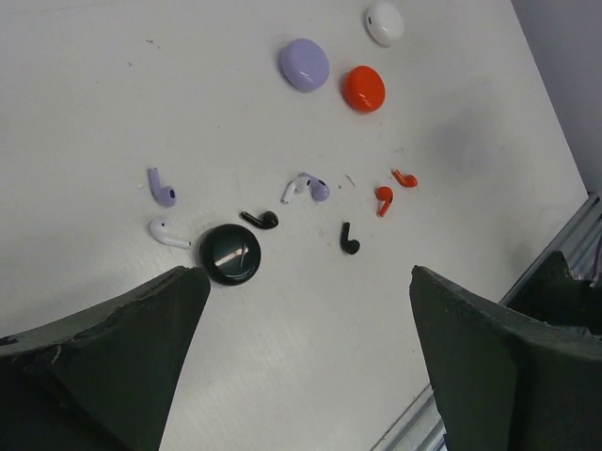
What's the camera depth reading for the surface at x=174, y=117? Approx. 29.6 cm
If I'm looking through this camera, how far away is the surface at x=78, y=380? Approx. 7.3 cm
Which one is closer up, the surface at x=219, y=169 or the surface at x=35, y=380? The surface at x=35, y=380
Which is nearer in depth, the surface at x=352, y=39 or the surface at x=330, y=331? The surface at x=330, y=331
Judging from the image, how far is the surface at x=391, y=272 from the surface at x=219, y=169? Approx. 20.7 cm
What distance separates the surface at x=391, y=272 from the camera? Approx. 39.0 cm
